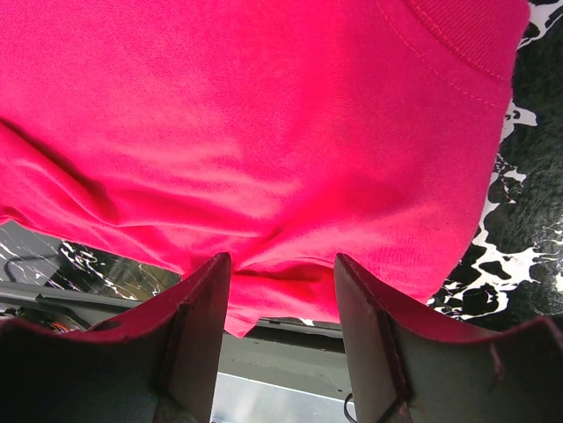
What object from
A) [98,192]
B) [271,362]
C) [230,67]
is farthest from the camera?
[271,362]

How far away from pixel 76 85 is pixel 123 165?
1.94 inches

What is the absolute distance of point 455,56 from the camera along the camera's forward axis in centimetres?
11.1

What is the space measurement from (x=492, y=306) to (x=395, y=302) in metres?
0.147

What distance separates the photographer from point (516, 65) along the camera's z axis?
0.111 meters

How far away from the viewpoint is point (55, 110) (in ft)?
0.631

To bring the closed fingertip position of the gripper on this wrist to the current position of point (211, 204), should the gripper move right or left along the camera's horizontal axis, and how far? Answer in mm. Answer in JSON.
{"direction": "left", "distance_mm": 42}

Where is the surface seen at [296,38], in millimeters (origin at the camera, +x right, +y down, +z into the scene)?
(4, -64, 125)

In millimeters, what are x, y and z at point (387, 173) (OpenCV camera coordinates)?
(45, -19, 152)

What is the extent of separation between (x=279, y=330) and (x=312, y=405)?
180mm

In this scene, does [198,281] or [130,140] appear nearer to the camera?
[198,281]

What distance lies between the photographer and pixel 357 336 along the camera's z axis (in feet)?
0.346

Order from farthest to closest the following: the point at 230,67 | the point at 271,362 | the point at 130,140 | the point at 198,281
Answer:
the point at 271,362 > the point at 130,140 > the point at 230,67 > the point at 198,281

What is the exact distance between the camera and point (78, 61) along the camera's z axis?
0.532 ft

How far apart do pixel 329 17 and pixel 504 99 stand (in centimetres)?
6.5

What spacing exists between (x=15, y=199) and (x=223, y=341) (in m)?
0.235

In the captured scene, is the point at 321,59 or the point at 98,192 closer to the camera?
the point at 321,59

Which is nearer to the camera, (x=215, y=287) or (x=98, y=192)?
(x=215, y=287)

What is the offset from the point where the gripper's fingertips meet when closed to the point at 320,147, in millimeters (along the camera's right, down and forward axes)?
(18, -50, 7)

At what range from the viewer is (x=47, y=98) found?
188 mm

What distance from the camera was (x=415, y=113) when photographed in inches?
5.11

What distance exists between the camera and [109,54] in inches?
6.07

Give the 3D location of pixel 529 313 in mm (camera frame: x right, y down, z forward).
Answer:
(140, 56, 195)

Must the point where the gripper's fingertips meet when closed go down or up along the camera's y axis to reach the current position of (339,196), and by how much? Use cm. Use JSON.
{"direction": "up", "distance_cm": 2.8}

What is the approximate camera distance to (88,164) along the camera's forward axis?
0.216 m

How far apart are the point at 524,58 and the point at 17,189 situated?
312 mm

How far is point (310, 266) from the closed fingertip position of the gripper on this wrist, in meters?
0.067
